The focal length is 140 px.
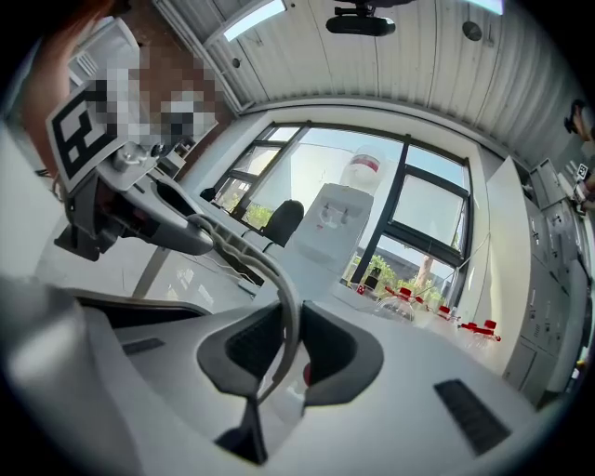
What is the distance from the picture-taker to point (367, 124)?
5.414ft

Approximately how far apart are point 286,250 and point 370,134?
7.190 ft

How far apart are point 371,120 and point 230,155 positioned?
2441 millimetres

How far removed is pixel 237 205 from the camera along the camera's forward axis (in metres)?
1.848

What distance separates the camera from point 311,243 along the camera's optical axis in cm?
68.3

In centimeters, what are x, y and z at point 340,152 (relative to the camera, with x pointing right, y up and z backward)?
(62.2, 111.9, -174.6)

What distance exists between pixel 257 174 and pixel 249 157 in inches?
24.73

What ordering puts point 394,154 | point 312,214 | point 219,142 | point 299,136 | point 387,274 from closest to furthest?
point 312,214
point 387,274
point 394,154
point 299,136
point 219,142

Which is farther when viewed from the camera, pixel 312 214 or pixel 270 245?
pixel 270 245

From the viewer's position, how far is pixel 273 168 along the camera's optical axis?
201.1 cm

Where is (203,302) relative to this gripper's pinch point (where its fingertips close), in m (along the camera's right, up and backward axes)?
(-0.379, -0.237, -0.377)

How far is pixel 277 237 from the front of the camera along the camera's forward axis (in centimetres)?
125.2

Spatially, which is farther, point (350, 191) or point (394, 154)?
point (394, 154)

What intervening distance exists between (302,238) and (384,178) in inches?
52.73

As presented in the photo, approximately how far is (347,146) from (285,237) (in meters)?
1.616

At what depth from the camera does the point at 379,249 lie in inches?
45.60

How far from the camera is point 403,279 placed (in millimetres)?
1013

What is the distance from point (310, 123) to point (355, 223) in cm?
247.2

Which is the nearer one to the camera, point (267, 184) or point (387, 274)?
point (387, 274)

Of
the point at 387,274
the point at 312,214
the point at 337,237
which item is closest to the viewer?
the point at 337,237

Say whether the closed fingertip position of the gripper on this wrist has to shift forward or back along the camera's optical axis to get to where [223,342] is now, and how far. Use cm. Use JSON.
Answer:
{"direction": "back", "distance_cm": 5.4}

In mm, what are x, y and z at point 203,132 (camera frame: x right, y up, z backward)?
(-1953, 2118, -2237)

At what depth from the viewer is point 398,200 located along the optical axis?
1215mm

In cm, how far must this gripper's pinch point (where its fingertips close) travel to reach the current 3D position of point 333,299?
85.7

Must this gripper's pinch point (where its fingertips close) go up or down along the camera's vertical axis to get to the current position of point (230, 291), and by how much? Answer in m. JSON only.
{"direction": "down", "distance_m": 0.287}

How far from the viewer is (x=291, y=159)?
1.986m

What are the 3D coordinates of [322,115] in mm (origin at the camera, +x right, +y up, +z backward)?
(438, 1976, -1925)
